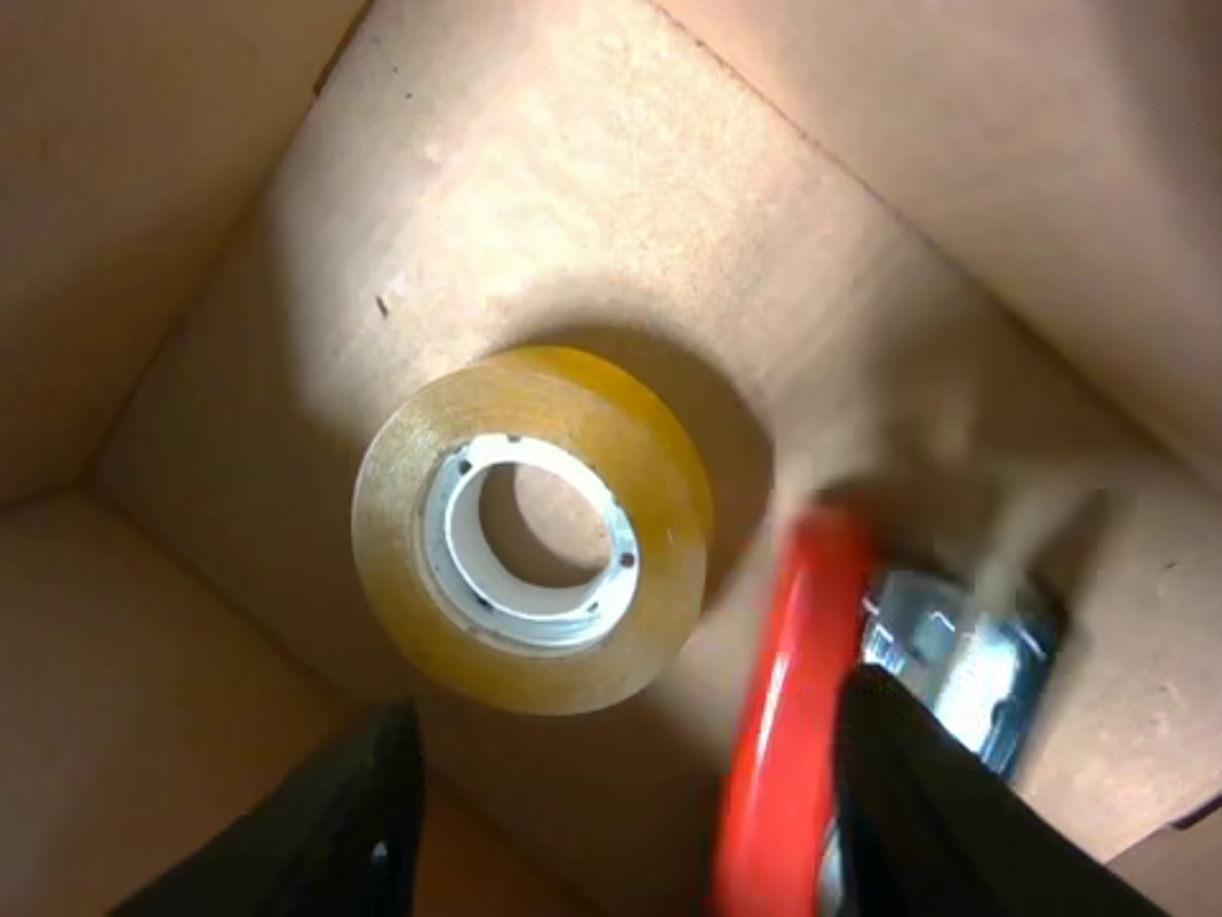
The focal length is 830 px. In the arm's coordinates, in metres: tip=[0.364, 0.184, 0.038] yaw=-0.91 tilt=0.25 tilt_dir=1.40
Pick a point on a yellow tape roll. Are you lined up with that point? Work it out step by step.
Yellow tape roll: pixel (543, 650)
Spot straight below the gripper: (638, 632)
Error right in the picture: about -0.015 m
Error up in the picture: about -0.006 m
Picture right, in the arm's axes = (cos(yaw), sin(yaw)) = (cos(-0.91), sin(-0.91)) = (0.614, -0.790)
Picture up, in the arm's axes = (-sin(yaw), cos(yaw)) = (0.790, 0.614)
Move = error right * picture right + error up * picture up = -0.015 * (0.614, -0.790) + (-0.006) * (0.790, 0.614) = (-0.014, 0.008) m
New position = tip + move = (0.364, 0.184) + (-0.014, 0.008) = (0.350, 0.192) m
Length of the move = sqrt((-0.014)^2 + 0.008^2) = 0.016 m
Lined up (within 0.02 m)? 0.016 < 0.02, so yes
